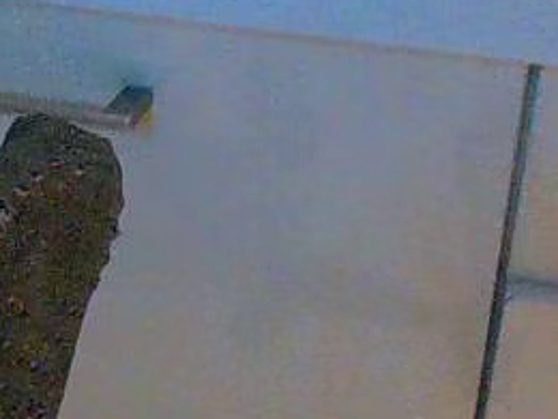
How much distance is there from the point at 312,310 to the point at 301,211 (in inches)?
2.69

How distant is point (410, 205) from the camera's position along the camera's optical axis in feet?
1.40

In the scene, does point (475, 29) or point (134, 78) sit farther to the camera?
point (134, 78)

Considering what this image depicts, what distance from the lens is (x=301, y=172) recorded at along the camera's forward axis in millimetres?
432

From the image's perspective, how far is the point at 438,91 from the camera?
0.38 m

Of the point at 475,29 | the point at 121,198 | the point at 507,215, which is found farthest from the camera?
the point at 507,215

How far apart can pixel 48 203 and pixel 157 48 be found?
33.3 cm

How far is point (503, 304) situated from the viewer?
45.3 cm

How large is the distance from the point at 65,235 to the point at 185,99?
339 mm

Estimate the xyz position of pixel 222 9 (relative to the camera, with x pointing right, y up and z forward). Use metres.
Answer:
(-0.026, 0.089, 0.378)

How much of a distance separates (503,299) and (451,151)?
97 mm

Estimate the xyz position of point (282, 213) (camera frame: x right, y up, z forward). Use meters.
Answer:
(0.002, -0.002, 0.451)

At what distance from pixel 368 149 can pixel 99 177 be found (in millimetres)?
320

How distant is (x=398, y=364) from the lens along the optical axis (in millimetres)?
495

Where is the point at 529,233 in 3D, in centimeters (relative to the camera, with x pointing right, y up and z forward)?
(12.2, -1.2, 41.9)

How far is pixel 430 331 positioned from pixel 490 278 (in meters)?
0.05

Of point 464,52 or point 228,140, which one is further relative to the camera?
point 228,140

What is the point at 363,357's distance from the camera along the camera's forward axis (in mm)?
499

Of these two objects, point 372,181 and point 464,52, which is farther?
point 372,181

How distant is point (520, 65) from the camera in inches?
14.17

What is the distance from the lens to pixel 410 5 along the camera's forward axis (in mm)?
353

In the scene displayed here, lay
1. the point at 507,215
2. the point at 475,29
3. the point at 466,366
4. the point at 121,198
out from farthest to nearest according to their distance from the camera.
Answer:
1. the point at 466,366
2. the point at 507,215
3. the point at 475,29
4. the point at 121,198

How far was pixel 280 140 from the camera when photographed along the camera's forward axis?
0.42 m
